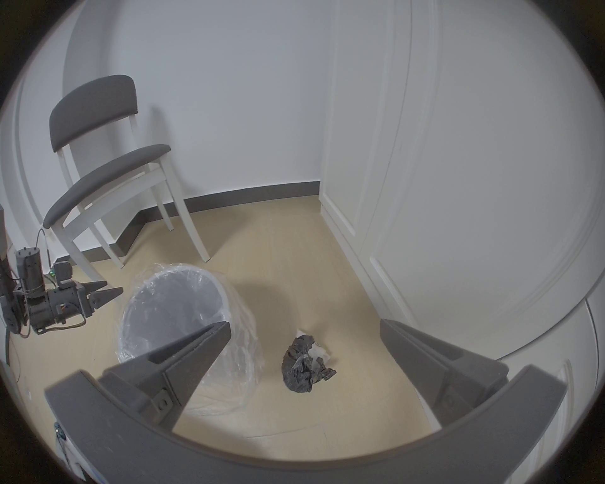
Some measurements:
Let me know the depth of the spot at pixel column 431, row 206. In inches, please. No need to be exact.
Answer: 9 in
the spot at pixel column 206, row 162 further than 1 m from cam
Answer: no
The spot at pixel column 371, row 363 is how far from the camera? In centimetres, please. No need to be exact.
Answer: 36 cm
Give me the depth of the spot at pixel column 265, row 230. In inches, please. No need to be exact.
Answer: 29 in
